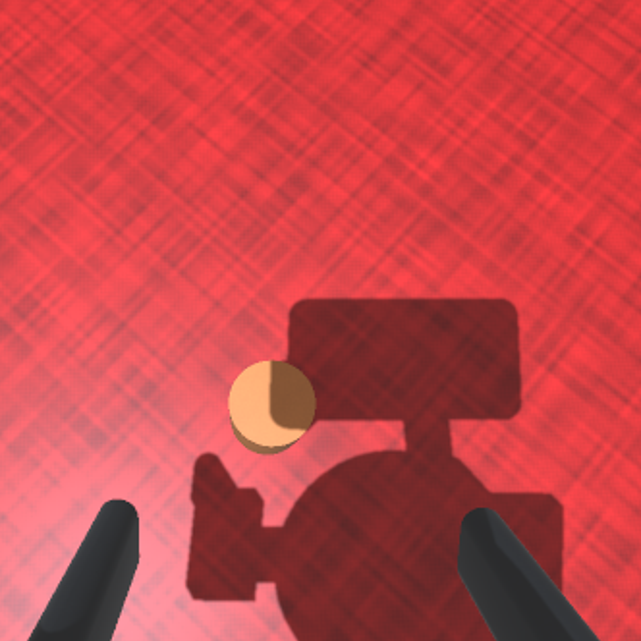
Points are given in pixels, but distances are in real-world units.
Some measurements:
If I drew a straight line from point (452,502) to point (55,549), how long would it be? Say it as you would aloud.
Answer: Fourteen centimetres.
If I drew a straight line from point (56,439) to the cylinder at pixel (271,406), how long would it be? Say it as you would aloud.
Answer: Eight centimetres.
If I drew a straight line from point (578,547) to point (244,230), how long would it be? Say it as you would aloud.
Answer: Seventeen centimetres.
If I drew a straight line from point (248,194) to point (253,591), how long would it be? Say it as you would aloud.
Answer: Fifteen centimetres.
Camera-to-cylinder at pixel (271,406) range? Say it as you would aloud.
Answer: Twenty centimetres.
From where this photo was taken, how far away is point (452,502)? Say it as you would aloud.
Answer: Twenty-three centimetres.
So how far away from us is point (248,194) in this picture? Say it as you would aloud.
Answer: Twenty-five centimetres.
